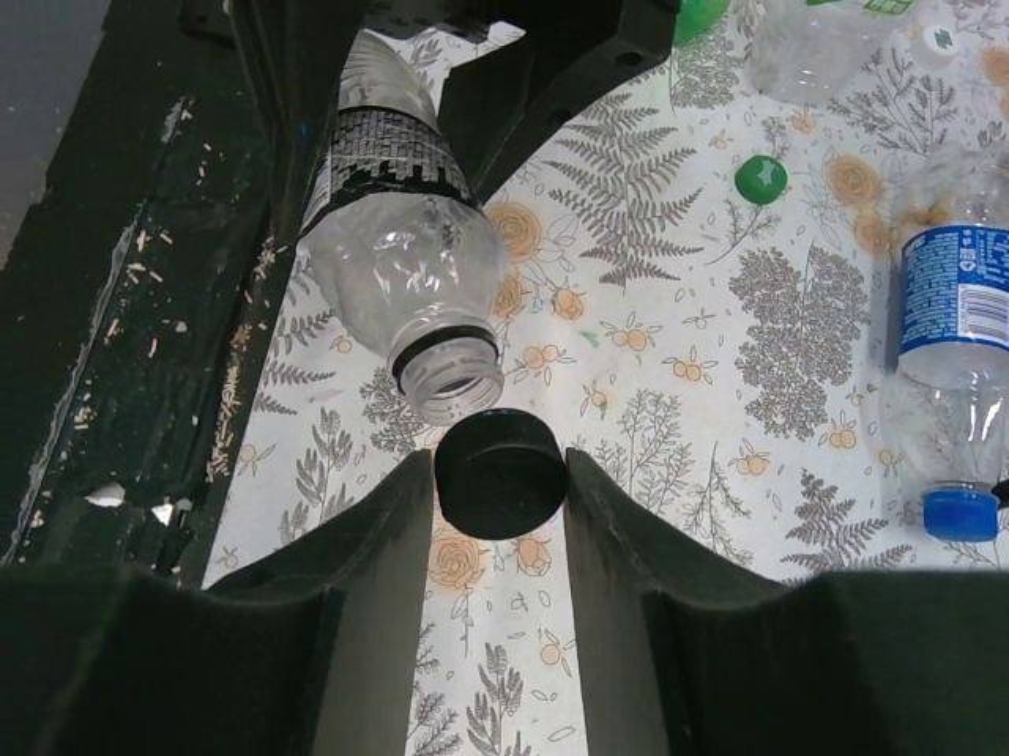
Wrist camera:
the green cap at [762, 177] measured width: 3.0cm
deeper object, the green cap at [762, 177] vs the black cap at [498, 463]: the green cap
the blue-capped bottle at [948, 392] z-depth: 33.4cm
